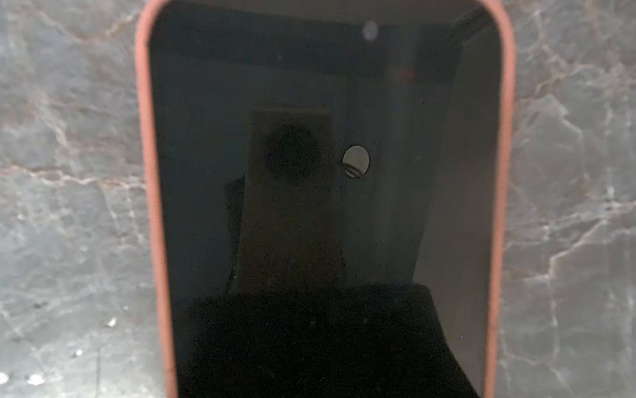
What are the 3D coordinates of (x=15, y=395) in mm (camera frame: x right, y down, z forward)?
(-70, 43, 89)

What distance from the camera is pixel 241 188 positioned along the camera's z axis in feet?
0.287

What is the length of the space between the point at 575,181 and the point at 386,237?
50 millimetres

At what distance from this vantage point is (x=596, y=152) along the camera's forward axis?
94 mm

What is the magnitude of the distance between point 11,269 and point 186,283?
0.038m

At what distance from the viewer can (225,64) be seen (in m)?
0.085

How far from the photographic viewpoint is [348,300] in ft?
0.297

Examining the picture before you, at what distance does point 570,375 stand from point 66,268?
0.128 metres

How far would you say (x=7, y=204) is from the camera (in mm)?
86

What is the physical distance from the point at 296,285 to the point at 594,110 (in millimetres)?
83

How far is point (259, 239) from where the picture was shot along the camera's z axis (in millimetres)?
89

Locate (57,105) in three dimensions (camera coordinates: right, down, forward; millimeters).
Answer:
(-55, -18, 85)

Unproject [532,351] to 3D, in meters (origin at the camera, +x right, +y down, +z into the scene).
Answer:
(0.057, 0.038, 0.097)

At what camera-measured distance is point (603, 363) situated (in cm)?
9.9

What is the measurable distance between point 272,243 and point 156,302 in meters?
0.030

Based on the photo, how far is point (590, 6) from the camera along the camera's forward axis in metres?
0.091

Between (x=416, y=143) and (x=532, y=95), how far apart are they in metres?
0.031

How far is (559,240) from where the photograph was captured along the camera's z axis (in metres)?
0.095
